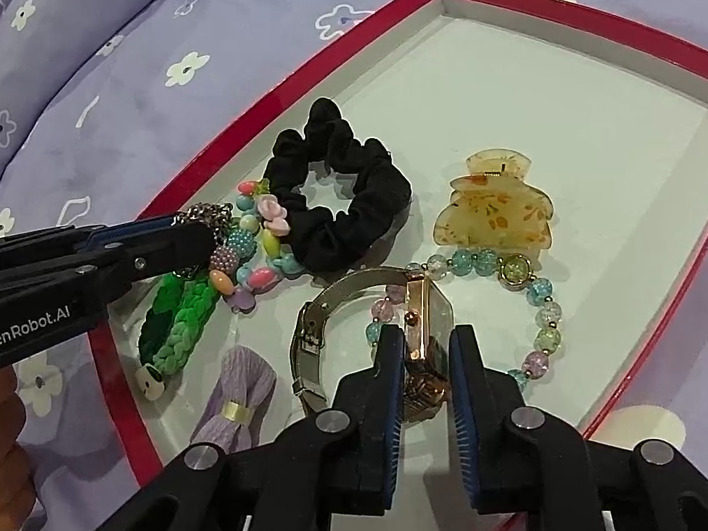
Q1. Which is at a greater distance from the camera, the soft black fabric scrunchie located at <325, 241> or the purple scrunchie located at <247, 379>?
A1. The soft black fabric scrunchie.

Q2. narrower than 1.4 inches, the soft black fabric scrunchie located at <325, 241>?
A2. No.

